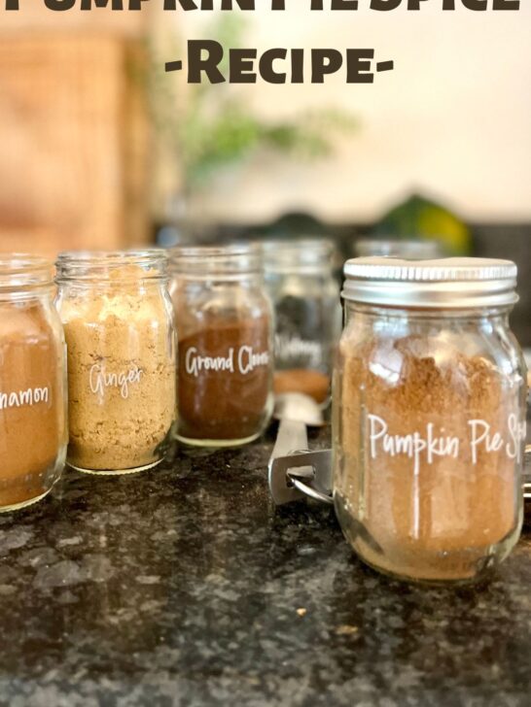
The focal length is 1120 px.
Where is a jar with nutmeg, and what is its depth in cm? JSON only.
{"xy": [303, 313], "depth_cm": 57.9}
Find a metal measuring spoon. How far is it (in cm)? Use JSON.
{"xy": [296, 453], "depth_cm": 38.3}
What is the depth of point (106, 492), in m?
0.40
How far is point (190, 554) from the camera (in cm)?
34.5
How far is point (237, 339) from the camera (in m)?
0.45
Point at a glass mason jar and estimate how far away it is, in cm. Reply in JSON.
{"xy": [429, 416], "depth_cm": 31.7}
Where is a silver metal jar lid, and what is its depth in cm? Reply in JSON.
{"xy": [432, 283], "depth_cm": 31.3}
